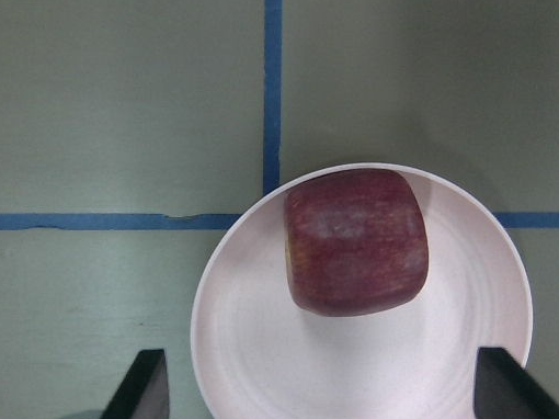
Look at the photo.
in the picture, is the apple down or up relative to the plate at x=335, y=401?
Options: down | up
Answer: up
Quick one: is the gripper right or left of the plate at x=335, y=401 in the frame?
Options: right | left
Answer: left
Would advancing the gripper 2 inches along its pointing direction carry the fingertips beyond the point level with the apple?
Options: Yes | No
Answer: No
If the robot's other arm moved the apple into line with this gripper, toward which side of the image would it move it?
Options: left | right
Answer: left
